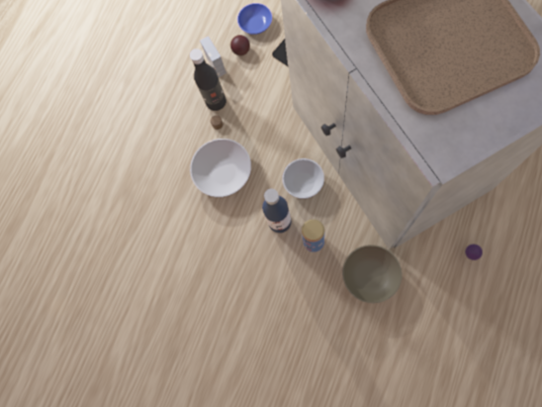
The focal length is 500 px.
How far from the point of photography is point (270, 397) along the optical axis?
3.807ft

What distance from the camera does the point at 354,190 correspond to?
122.5 cm

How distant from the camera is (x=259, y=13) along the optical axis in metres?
1.45

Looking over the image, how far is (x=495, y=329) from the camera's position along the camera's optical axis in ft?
3.79

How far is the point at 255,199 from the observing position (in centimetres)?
130.0

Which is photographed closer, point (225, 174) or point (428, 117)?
point (428, 117)

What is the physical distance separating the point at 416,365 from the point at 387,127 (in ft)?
2.08

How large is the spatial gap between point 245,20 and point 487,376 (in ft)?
3.70

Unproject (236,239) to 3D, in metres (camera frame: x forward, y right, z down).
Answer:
(1.275, -0.088, 0.092)

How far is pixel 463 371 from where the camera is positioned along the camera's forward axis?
113.6 centimetres

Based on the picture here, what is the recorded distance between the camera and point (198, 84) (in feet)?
4.11

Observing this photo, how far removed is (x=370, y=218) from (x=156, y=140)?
24.31 inches

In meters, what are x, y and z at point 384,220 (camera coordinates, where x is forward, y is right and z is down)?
(1.117, 0.254, 0.038)

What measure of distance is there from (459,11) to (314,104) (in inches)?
15.26

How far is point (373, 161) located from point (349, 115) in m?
0.10

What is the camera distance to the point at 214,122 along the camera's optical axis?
1.34 m

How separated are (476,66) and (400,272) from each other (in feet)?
1.76

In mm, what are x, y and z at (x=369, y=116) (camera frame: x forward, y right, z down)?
(839, 165, -146)

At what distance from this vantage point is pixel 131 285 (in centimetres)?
126.8
